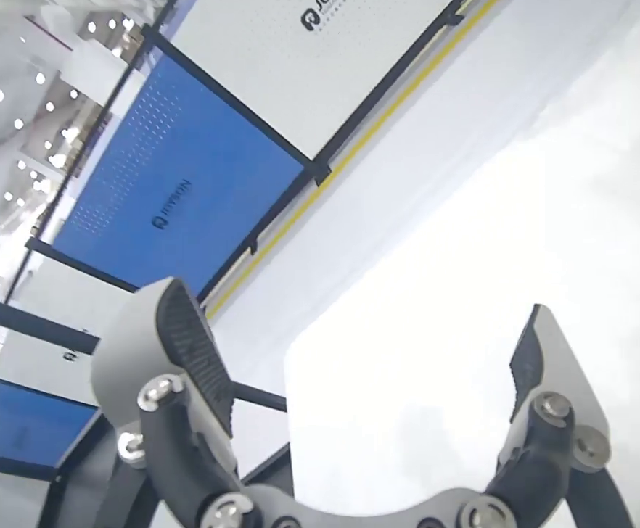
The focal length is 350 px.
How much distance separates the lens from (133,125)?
194.9 cm

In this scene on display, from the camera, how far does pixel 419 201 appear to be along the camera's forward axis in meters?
1.418

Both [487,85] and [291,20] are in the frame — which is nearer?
[487,85]

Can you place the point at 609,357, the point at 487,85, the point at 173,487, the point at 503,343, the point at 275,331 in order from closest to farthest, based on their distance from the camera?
the point at 173,487, the point at 609,357, the point at 503,343, the point at 487,85, the point at 275,331

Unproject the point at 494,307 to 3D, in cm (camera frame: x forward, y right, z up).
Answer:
(24.0, 12.7, -3.2)

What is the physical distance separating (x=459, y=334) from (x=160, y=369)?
220 mm

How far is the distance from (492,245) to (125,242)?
2.414 metres

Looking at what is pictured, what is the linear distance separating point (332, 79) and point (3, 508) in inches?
145.38

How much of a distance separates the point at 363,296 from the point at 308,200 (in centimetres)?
189.9

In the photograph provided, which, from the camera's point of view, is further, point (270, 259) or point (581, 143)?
point (270, 259)

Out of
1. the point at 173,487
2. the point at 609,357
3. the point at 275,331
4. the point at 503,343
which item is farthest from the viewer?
the point at 275,331

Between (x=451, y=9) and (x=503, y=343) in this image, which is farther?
(x=451, y=9)

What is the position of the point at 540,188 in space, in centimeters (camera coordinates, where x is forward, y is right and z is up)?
(25.9, 17.3, 6.1)

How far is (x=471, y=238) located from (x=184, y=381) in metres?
0.264

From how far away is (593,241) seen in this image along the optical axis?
0.207m

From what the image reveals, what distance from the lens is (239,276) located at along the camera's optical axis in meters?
2.468

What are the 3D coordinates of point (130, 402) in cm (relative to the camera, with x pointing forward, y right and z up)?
(9.1, -4.9, -3.6)

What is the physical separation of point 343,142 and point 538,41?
1127mm

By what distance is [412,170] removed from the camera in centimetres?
155.9

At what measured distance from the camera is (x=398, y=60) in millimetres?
1967

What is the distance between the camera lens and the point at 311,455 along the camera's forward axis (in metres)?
0.307

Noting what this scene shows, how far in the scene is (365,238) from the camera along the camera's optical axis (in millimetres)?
1576

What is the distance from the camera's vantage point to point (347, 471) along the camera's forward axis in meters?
0.268
